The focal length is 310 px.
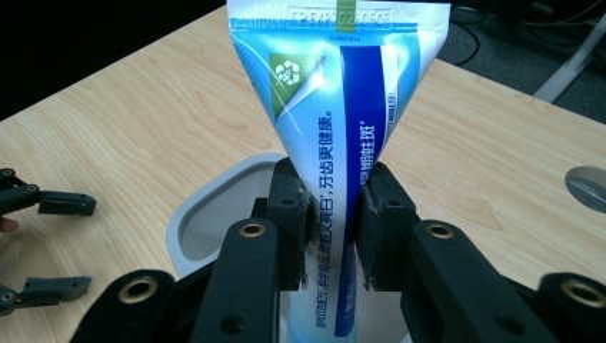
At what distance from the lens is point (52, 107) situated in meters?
0.39

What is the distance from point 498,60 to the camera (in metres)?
1.36

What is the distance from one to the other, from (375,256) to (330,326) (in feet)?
0.12

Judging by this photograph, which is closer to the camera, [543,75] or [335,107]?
[335,107]

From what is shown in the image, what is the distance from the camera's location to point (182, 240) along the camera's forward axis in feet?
0.48

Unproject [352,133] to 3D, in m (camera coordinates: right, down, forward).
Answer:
(0.013, -0.010, 0.080)

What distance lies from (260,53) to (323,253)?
5.7 centimetres

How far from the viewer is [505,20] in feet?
4.13

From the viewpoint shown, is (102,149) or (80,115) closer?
(102,149)

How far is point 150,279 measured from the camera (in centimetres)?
6.1

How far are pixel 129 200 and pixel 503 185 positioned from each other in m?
0.34

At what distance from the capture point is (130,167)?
31.9cm

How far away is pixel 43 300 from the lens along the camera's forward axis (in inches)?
8.60

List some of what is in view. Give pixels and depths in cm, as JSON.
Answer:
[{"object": "toothpaste tube", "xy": [343, 107], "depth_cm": 7.8}]

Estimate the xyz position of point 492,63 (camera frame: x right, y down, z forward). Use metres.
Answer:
(0.832, -0.472, 1.351)

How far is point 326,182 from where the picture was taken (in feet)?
0.28

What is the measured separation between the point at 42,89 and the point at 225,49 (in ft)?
1.38

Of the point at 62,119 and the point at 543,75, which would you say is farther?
the point at 543,75
